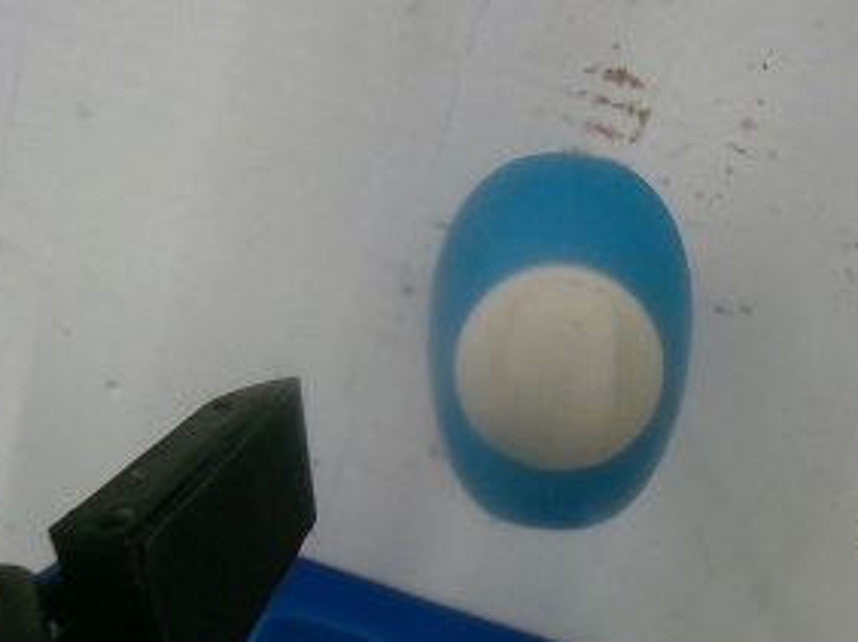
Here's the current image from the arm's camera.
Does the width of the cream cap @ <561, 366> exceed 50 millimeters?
Nope
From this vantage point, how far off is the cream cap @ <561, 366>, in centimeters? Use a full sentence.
The distance from the camera to the cream cap @ <561, 366> is 10.0 centimeters.
